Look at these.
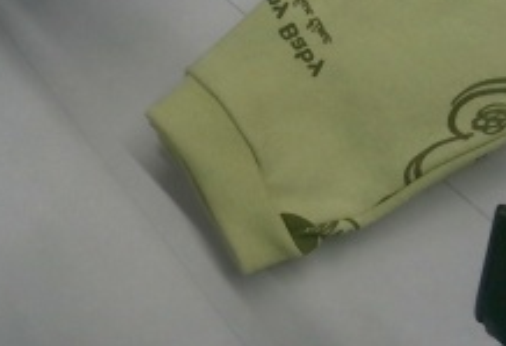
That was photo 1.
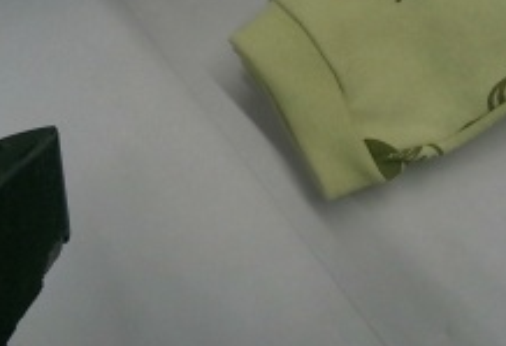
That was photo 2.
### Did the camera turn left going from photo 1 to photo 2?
yes

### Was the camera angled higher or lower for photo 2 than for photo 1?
lower

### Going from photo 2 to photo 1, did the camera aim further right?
yes

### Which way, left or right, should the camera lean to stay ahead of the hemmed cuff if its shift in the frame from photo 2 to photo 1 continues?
left

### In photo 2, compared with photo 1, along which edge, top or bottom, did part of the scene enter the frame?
bottom

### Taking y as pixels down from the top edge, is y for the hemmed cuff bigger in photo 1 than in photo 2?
yes

